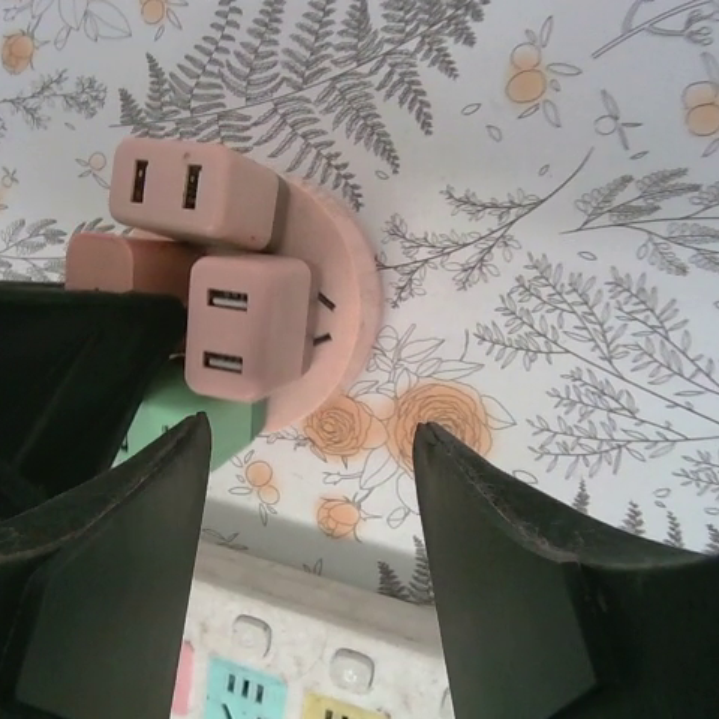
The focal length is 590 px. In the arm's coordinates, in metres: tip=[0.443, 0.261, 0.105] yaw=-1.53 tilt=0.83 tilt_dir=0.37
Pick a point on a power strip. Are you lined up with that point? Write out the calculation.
Power strip: pixel (285, 659)
Where the gripper would land if lowered straight down: (391, 384)
Error right in the picture ≈ -0.034 m
Error up in the picture ≈ -0.108 m
Picture right, in the arm's axes = (cos(yaw), sin(yaw)) = (cos(-1.53), sin(-1.53)) = (0.041, -0.999)
Picture up, in the arm's axes = (-sin(yaw), cos(yaw)) = (0.999, 0.041)
Move = error right × picture right + error up × picture up = -0.034 × (0.041, -0.999) + (-0.108) × (0.999, 0.041) = (-0.109, 0.030) m
Target = tip + move = (0.443, 0.261) + (-0.109, 0.030) = (0.334, 0.291) m
Distance to move = √((-0.109)² + 0.030²) = 0.113 m
Lined up (within 0.02 m)? 0.113 ≥ 0.02, so no
